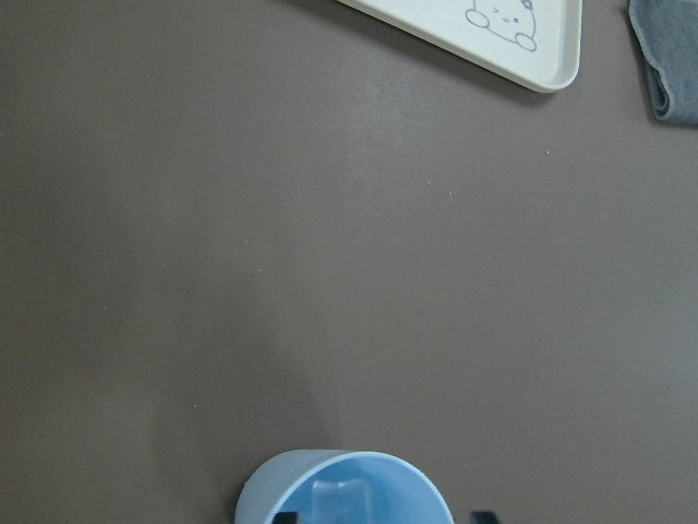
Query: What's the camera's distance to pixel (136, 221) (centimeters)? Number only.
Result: 24.1
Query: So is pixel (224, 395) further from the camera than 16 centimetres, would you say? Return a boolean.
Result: true
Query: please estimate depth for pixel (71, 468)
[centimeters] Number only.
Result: 21.1
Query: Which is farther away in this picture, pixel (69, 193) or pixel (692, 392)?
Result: pixel (692, 392)
